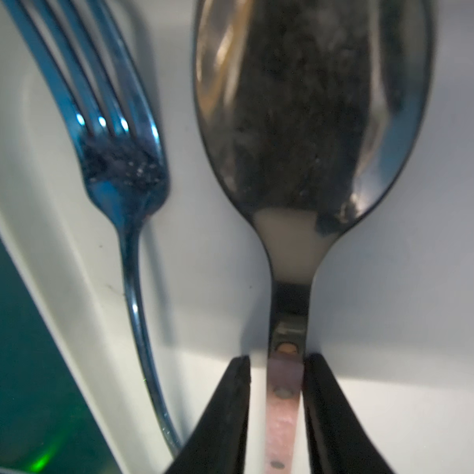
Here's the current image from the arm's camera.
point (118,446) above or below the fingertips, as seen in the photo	Below.
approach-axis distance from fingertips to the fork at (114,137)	0.8 cm.
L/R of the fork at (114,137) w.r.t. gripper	Left.
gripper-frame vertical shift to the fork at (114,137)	Up 7.8 cm.
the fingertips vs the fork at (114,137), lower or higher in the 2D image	Lower.
